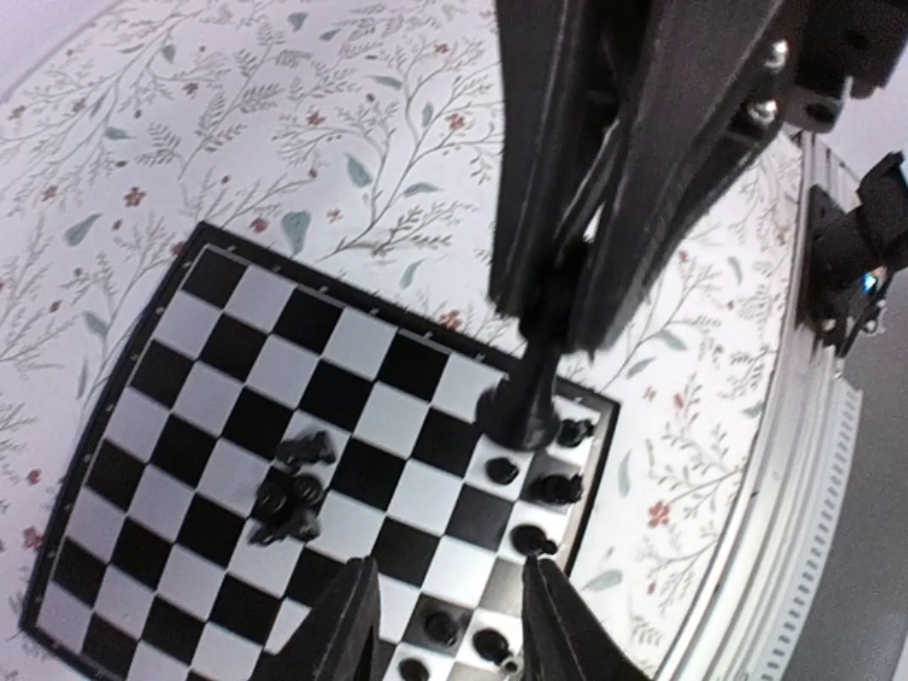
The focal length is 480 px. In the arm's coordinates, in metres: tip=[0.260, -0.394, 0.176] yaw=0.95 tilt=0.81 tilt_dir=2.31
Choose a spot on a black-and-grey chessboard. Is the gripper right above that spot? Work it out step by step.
Black-and-grey chessboard: pixel (253, 351)
Spot straight below the gripper: (391, 531)
Offset right in the picture ≈ -0.079 m
Offset up in the picture ≈ 0.093 m
Picture right, in the arm's axes = (cos(yaw), sin(yaw)) = (cos(0.95), sin(0.95)) = (0.582, 0.813)
Picture up, in the arm's axes = (-sin(yaw), cos(yaw)) = (-0.813, 0.582)
Move = offset right * picture right + offset up * picture up = -0.079 * (0.582, 0.813) + 0.093 * (-0.813, 0.582) = (-0.122, -0.010) m
Target = tip + move = (0.260, -0.394) + (-0.122, -0.010) = (0.138, -0.404) m
Distance to move = sqrt((-0.122)^2 + (-0.010)^2) = 0.122 m
Lined up (within 0.02 m)? 0.122 >= 0.02, so no
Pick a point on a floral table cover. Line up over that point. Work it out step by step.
Floral table cover: pixel (329, 131)
Spot straight below the gripper: (391, 531)
Offset right in the picture ≈ -0.054 m
Offset up in the picture ≈ 0.264 m
Picture right, in the arm's axes = (cos(yaw), sin(yaw)) = (cos(0.95), sin(0.95)) = (0.582, 0.813)
Picture up, in the arm's axes = (-sin(yaw), cos(yaw)) = (-0.813, 0.582)
Move = offset right * picture right + offset up * picture up = -0.054 * (0.582, 0.813) + 0.264 * (-0.813, 0.582) = (-0.246, 0.110) m
Target = tip + move = (0.260, -0.394) + (-0.246, 0.110) = (0.014, -0.284) m
Distance to move = sqrt((-0.246)^2 + 0.110^2) = 0.269 m
Lined up before the move (within 0.02 m)? 0.269 >= 0.02, so no
